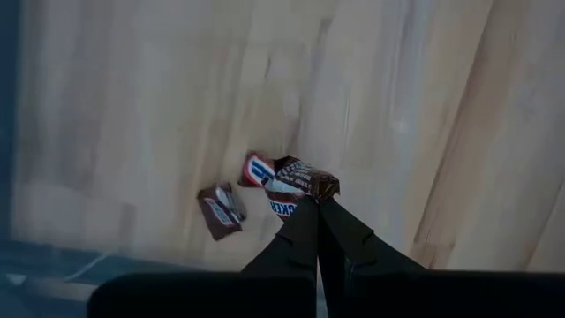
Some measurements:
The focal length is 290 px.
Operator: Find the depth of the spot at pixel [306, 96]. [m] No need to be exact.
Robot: around 0.26 meters
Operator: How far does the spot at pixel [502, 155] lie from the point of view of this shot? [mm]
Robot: around 284 millimeters
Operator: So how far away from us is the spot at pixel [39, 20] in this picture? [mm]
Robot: around 231 millimeters
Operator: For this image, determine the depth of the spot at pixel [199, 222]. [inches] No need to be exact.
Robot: around 11 inches
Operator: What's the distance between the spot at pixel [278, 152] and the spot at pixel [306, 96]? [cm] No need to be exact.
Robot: around 6 centimeters
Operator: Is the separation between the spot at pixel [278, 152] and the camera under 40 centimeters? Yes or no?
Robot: yes
